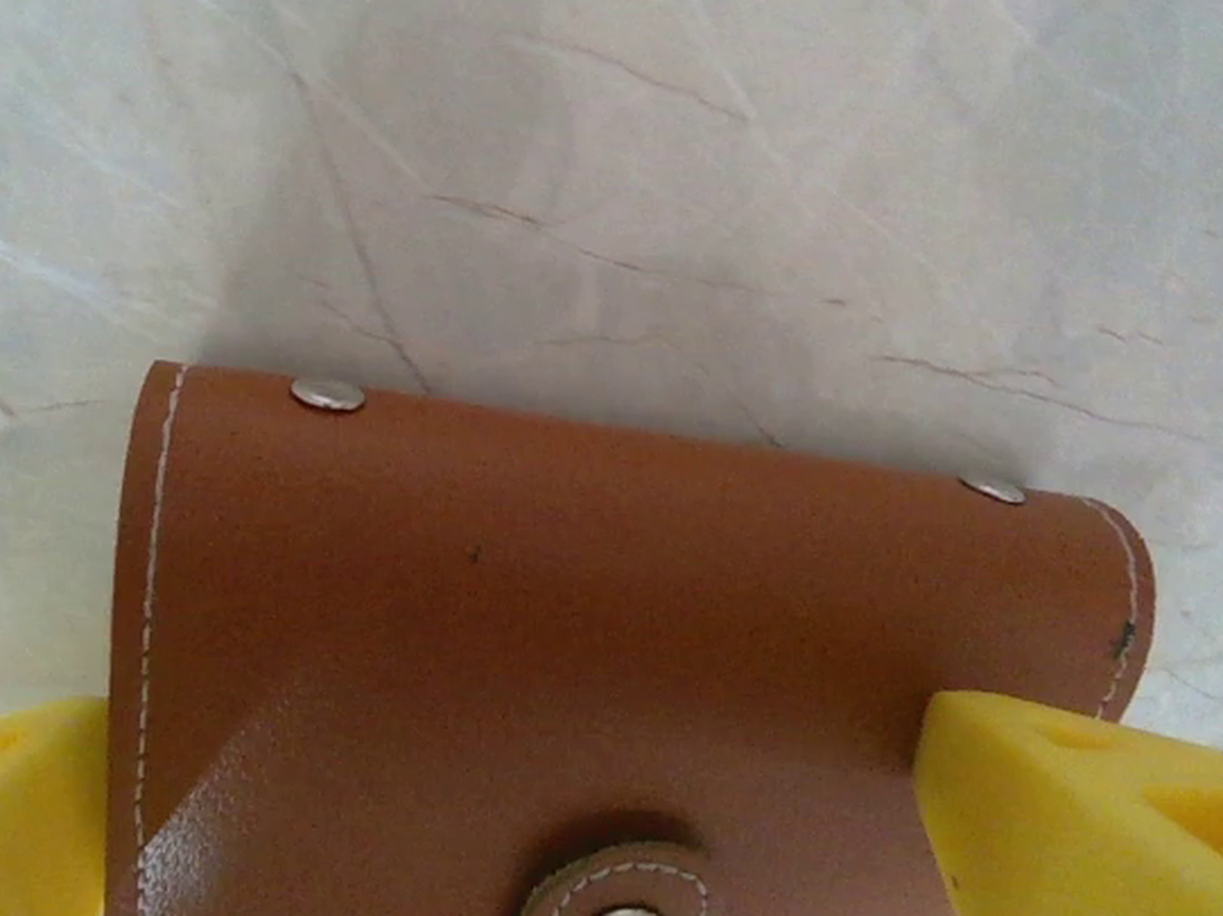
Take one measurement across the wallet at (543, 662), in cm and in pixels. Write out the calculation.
Physical size ~ 10.4 cm
Opposite edges: (114, 653), (1140, 675)
Apparent size = sqrt((1140 - 114)**2 + (675 - 653)**2) = 1026 px
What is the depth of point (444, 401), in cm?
8.8
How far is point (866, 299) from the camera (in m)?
0.099
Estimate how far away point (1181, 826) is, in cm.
6.5
